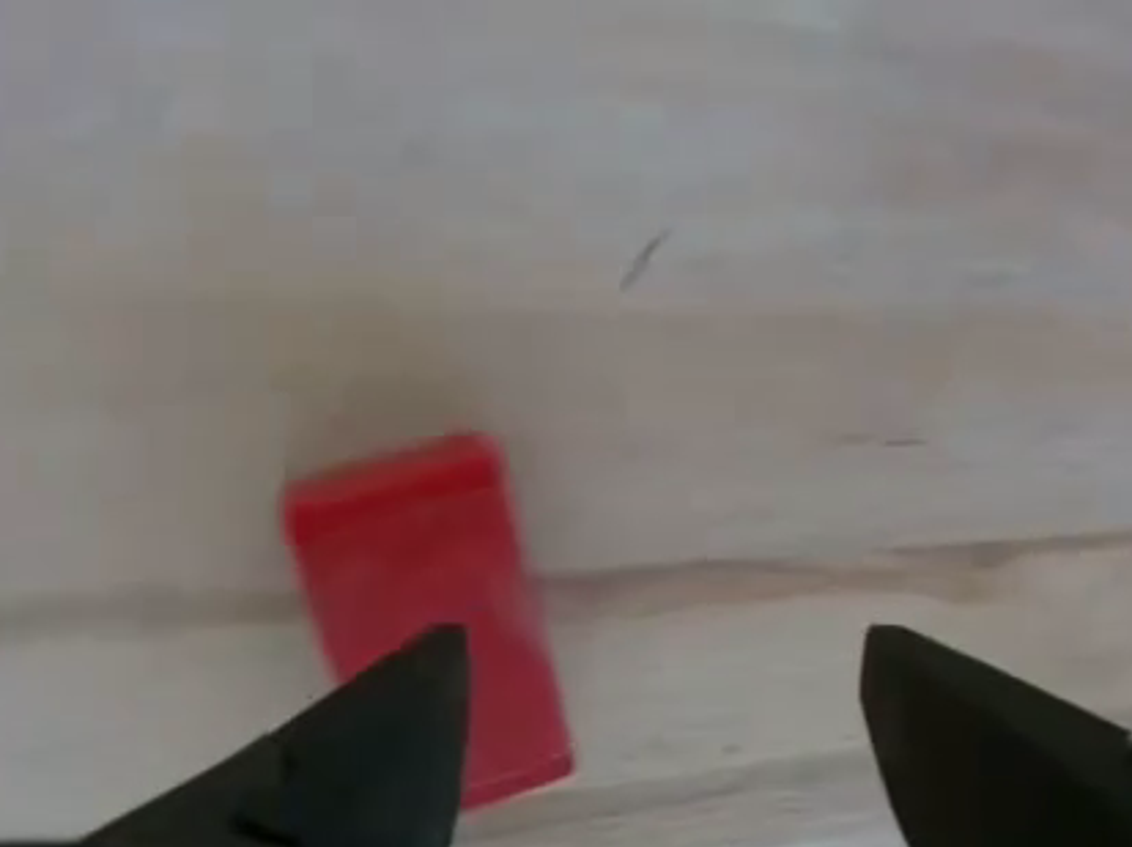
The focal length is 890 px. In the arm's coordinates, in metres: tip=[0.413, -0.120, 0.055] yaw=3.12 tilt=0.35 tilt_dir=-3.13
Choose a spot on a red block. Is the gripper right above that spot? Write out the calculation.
Red block: pixel (396, 522)
Spot straight below the gripper: (534, 511)
Offset right in the image ≈ -0.026 m
Offset up in the image ≈ 0.006 m
Image right, in the arm's axes = (cos(yaw), sin(yaw)) = (cos(3.12), sin(3.12)) = (-1.000, 0.022)
Image up, in the arm's axes = (-sin(yaw), cos(yaw)) = (-0.022, -1.000)
Move = offset right * image right + offset up * image up = -0.026 * (-1.000, 0.022) + 0.006 * (-0.022, -1.000) = (0.026, -0.007) m
Target = tip + move = (0.413, -0.120) + (0.026, -0.007) = (0.439, -0.127) m
Distance to move = sqrt(0.026^2 + (-0.007)^2) = 0.027 m
Lined up (within 0.02 m)? 0.027 >= 0.02, so no
